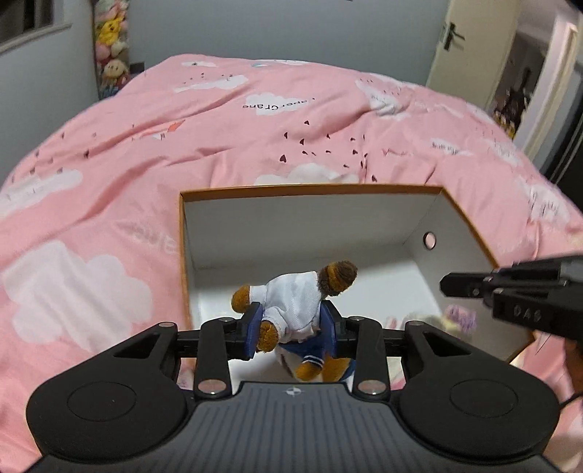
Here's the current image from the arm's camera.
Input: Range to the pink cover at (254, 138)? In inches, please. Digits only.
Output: 17.0
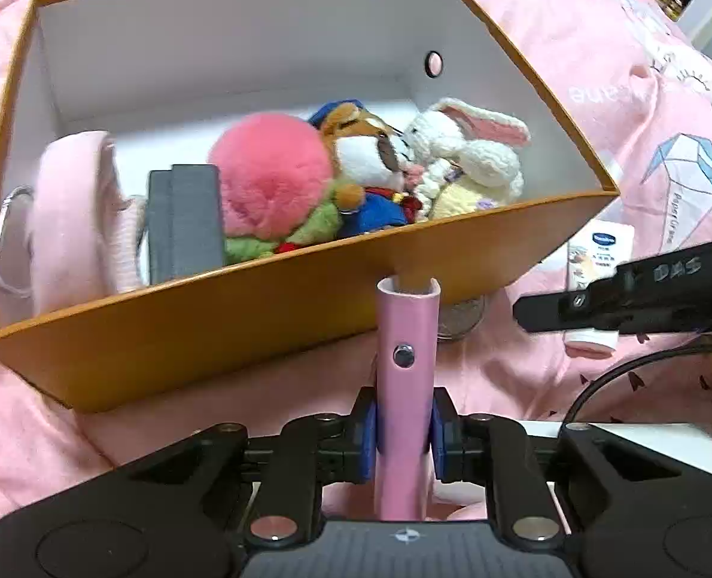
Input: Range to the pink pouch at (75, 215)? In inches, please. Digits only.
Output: 5.0
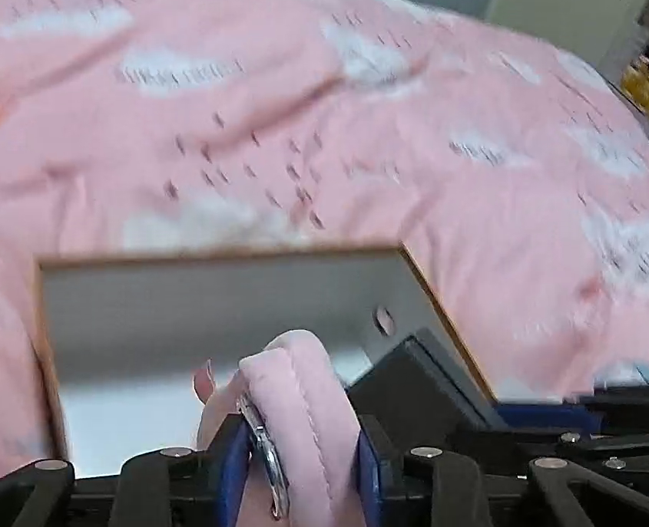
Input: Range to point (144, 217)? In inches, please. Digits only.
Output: 20.2
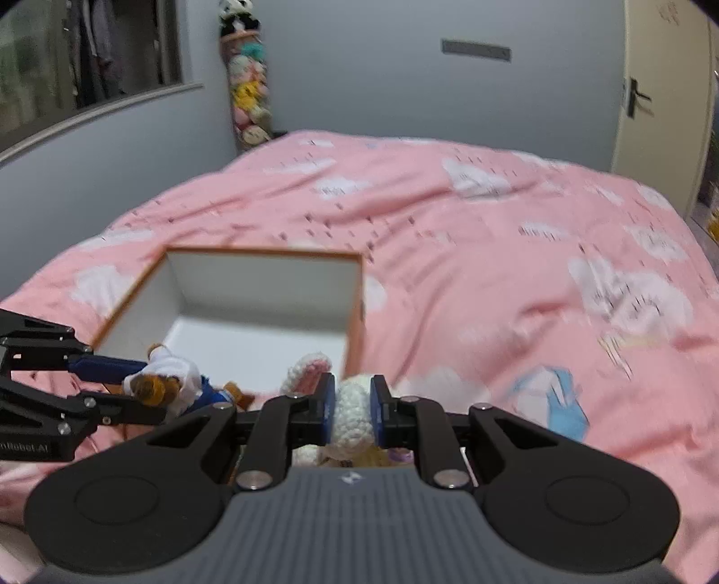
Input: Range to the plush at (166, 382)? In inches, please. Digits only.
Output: 6.5
